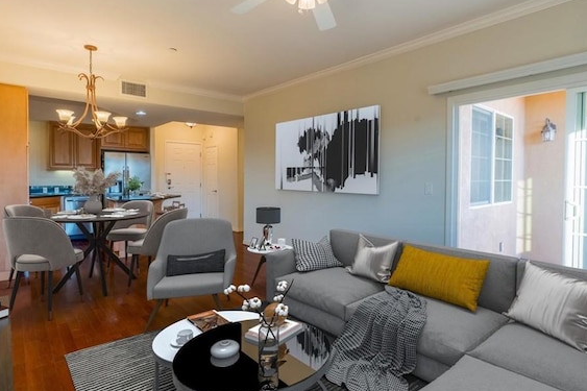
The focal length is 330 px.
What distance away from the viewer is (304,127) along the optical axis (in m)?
4.71

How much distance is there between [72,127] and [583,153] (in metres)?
5.47

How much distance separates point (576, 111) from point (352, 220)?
2416 mm

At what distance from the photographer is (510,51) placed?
2.90m

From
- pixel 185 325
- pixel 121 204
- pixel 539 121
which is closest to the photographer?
pixel 185 325

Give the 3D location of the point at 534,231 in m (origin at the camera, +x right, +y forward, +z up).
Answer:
(3.19, 4.55, -0.48)

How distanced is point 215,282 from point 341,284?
105cm

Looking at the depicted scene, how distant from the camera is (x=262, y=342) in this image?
1.85 metres

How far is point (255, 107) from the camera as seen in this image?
5681 millimetres

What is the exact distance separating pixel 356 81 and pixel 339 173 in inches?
45.7

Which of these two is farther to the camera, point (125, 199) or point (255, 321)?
point (125, 199)

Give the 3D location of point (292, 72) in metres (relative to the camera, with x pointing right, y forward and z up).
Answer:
(-0.02, 4.49, 1.68)

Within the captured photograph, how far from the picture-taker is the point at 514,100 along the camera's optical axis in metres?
4.50

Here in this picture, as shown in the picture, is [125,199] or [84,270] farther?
[125,199]

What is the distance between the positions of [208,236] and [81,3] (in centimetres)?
222

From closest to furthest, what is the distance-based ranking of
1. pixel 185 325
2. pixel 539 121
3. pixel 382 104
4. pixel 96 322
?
pixel 185 325, pixel 96 322, pixel 382 104, pixel 539 121

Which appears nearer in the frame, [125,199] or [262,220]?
[262,220]

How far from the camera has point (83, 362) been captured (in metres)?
2.27

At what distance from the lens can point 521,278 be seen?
7.23ft

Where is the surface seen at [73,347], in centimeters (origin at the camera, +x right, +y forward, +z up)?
(-164, 246, -113)

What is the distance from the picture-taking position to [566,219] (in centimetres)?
342

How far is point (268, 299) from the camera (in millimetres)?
3138

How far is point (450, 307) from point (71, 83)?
16.1 feet
